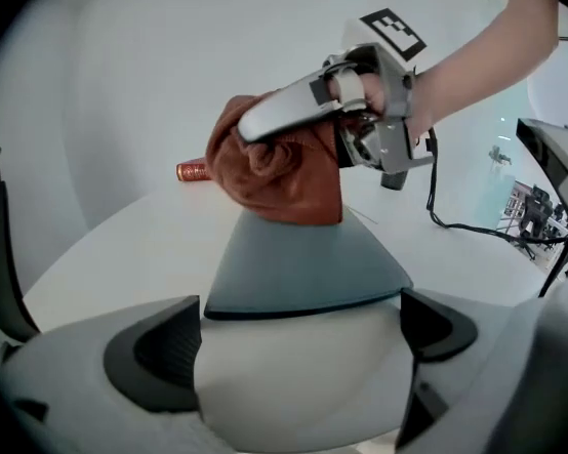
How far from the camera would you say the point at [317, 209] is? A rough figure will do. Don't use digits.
One hundred sixty-one millimetres
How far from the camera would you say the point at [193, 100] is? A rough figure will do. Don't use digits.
Four hundred thirty-five millimetres
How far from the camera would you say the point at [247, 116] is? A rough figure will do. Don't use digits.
One hundred twenty millimetres
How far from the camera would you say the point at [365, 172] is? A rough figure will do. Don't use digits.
Five hundred forty-nine millimetres
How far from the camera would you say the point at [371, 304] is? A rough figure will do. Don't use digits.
One hundred five millimetres
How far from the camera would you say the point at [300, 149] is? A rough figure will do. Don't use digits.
One hundred thirty-nine millimetres
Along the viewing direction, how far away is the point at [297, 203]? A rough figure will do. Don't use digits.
One hundred sixty-one millimetres
